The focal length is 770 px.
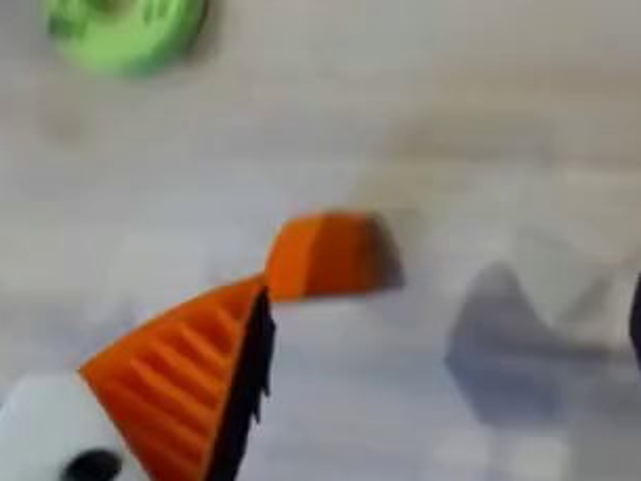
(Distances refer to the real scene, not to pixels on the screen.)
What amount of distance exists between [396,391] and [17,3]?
0.31 meters

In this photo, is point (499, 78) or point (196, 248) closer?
point (499, 78)

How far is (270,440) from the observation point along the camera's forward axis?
1.293ft

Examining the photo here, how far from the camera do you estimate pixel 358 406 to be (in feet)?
1.23

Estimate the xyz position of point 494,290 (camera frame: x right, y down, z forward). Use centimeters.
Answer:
(8.1, 2.3, 34.9)

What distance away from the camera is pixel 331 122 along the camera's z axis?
386 millimetres

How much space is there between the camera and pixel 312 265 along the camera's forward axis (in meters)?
0.31

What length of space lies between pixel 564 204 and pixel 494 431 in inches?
4.33

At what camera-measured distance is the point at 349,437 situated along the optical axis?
376mm

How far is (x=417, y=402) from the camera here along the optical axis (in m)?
0.36

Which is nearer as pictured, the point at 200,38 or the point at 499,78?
the point at 499,78

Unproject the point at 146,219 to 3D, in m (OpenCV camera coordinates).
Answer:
(-0.090, -0.011, 0.427)

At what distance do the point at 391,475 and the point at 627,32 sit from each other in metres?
0.23

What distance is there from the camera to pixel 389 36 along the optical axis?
37.6cm

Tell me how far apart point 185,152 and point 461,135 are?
0.15 meters

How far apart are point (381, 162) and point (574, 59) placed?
4.04 inches

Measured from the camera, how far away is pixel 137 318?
1.403ft

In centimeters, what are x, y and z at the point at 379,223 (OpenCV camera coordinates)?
(2.9, -0.8, 37.4)

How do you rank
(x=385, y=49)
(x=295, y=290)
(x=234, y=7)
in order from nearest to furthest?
(x=295, y=290) → (x=385, y=49) → (x=234, y=7)

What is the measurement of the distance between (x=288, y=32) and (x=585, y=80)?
0.494 feet

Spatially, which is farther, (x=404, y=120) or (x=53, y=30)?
(x=53, y=30)

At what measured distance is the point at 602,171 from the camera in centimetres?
33.1

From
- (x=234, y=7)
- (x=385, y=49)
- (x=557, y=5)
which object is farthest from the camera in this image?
(x=234, y=7)
